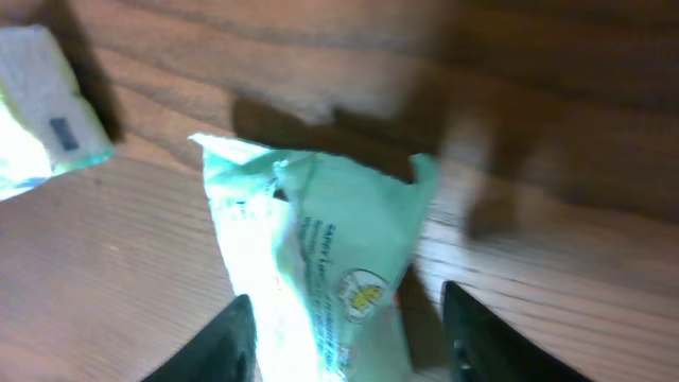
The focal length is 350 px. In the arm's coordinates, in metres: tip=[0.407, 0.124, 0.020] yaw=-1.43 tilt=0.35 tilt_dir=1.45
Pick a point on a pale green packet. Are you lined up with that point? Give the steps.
Pale green packet: at (316, 218)
Spot straight below the gripper: (335, 315)
Error right in the image ≈ -0.009 m
Error up in the image ≈ 0.025 m
Image right, in the arm's axes = (cos(yaw), sin(yaw)) = (cos(-1.43), sin(-1.43)) = (0.140, -0.990)
Image up, in the arm's axes = (-sin(yaw), cos(yaw)) = (0.990, 0.140)
Move = error right × image right + error up × image up = -0.009 × (0.140, -0.990) + 0.025 × (0.990, 0.140) = (0.023, 0.012) m
Target = tip + move = (0.407, 0.124) + (0.023, 0.012) = (0.430, 0.136) m
Distance to move = √(0.023² + 0.012²) = 0.026 m
Lined up (within 0.02 m)? 0.026 ≥ 0.02, so no
